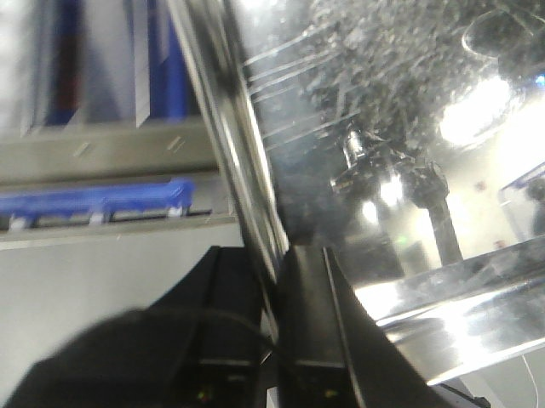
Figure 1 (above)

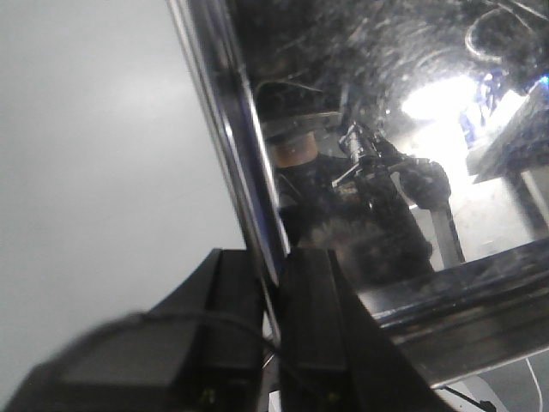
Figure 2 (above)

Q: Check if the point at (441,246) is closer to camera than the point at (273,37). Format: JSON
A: {"result": false}
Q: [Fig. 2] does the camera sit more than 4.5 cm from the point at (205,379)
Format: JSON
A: {"result": true}
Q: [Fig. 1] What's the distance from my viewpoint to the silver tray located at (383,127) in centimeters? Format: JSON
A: {"result_cm": 18.1}
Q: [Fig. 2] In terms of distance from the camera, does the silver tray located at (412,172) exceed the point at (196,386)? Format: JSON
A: {"result": true}
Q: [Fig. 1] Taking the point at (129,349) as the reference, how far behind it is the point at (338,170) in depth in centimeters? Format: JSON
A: {"result_cm": 12.0}
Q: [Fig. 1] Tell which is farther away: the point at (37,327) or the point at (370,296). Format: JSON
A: {"result": "point at (37,327)"}
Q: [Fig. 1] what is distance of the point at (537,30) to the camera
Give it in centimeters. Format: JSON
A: {"result_cm": 17.1}
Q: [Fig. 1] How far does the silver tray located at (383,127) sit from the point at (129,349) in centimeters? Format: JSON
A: {"result_cm": 14.5}
